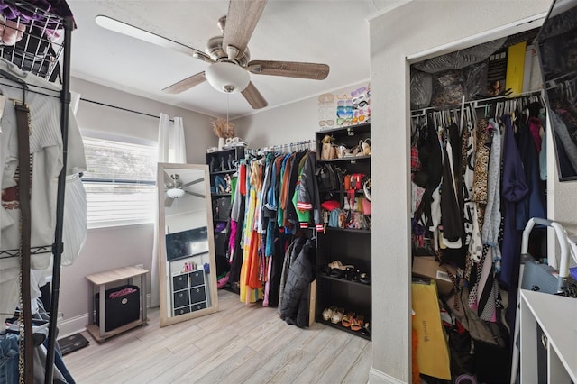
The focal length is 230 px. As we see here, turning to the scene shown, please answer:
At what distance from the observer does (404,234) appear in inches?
54.2

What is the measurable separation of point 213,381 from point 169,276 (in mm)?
1198

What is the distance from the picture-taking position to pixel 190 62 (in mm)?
2049

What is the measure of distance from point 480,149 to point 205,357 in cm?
248

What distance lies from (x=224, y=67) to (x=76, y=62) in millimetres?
1808

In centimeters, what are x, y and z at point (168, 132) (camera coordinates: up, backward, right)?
(74, -282, -149)

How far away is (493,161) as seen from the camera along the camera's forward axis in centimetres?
143

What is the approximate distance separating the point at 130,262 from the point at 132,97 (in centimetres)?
188

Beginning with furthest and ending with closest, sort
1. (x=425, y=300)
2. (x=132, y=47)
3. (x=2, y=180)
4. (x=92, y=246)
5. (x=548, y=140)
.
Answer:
1. (x=92, y=246)
2. (x=132, y=47)
3. (x=425, y=300)
4. (x=548, y=140)
5. (x=2, y=180)

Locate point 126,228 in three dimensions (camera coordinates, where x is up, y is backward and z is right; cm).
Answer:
(-41, -255, -182)

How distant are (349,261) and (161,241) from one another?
6.54 ft

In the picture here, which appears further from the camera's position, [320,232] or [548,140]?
[320,232]

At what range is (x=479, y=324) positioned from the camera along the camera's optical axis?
59.0 inches

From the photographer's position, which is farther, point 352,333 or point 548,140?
point 352,333

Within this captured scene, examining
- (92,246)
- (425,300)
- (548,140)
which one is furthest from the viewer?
(92,246)

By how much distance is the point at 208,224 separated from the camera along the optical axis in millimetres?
2695

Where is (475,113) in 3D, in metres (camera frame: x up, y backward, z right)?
(0.57, -1.65, 1.35)

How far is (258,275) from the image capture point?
2.63m

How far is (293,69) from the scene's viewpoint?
1.48m

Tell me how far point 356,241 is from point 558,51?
1878 mm

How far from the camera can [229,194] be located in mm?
3117

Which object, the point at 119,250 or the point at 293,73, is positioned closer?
the point at 293,73

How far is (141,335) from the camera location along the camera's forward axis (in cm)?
209
